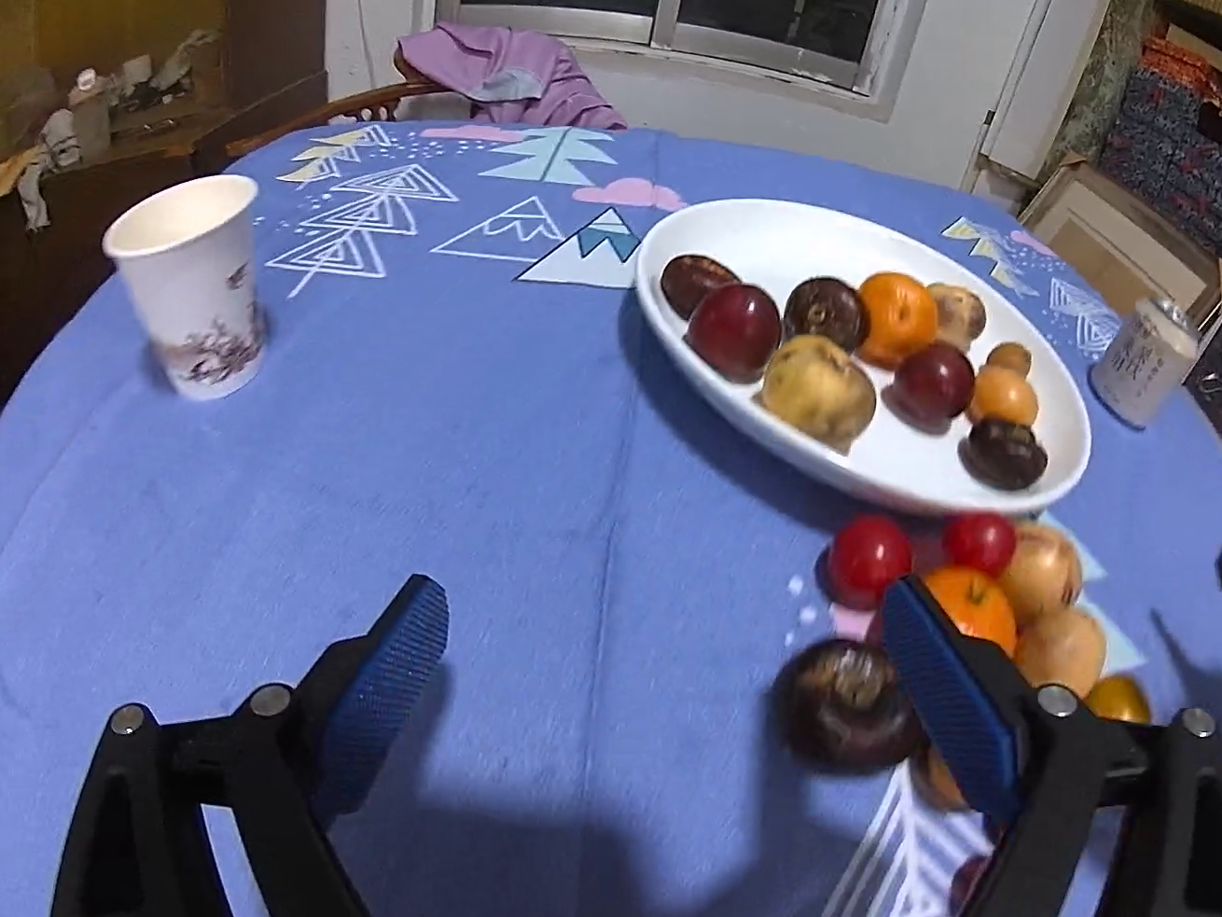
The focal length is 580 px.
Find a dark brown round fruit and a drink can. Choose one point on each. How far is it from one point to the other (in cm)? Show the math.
Dark brown round fruit: pixel (824, 307), depth: about 26.6 cm
Drink can: pixel (1150, 357), depth: about 29.1 cm
Offset across the image: about 26.2 cm
Depth offset = 29.1 - 26.6 = 2.5 cm
Straight-line distance = sqrt(offset across the image^2 + depth offset^2) = sqrt(26.2^2 + 2.5^2) = 26.3 cm
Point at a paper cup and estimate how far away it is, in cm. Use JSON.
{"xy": [192, 248], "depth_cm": 15.1}
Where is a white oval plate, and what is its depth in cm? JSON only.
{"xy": [772, 243], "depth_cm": 34.6}
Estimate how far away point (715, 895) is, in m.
0.114
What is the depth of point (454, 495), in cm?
19.3
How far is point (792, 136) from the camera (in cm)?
125.3
